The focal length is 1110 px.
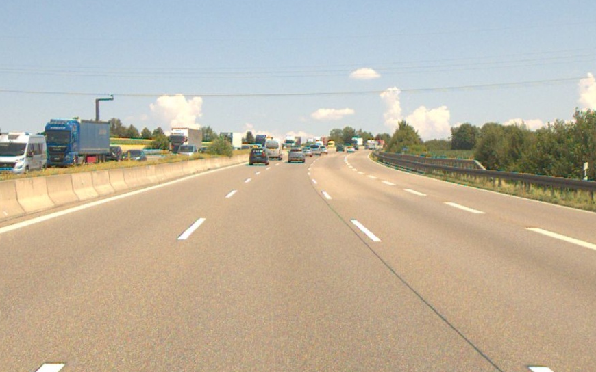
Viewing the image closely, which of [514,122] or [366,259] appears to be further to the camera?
[514,122]

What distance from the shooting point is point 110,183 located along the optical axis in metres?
39.7

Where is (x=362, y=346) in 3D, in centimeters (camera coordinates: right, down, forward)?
(52, 124, 903)

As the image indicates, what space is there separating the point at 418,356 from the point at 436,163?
66220 mm

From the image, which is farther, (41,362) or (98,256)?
(98,256)

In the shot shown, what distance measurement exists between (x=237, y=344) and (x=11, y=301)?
3.46 m

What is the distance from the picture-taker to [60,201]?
3007 centimetres

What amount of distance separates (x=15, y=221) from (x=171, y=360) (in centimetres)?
1688

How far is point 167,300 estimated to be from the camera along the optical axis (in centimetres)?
1168

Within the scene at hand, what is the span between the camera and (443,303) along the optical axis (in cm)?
1179

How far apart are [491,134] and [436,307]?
63643 millimetres

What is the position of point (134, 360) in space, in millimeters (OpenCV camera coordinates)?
(-1213, 1239, 8257)

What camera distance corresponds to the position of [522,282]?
546 inches

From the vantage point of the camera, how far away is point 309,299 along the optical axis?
1200 centimetres

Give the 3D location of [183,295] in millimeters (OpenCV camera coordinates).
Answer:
(-1247, 1140, 12097)

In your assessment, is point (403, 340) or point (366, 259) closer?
point (403, 340)

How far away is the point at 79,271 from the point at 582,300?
6.36 metres

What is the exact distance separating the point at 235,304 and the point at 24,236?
31.8ft

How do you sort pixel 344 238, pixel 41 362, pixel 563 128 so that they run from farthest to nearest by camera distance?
pixel 563 128, pixel 344 238, pixel 41 362

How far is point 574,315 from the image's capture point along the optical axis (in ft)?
36.4

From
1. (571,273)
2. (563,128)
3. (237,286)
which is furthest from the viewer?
(563,128)

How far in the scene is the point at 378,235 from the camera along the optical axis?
21259mm

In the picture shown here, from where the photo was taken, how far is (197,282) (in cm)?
1338
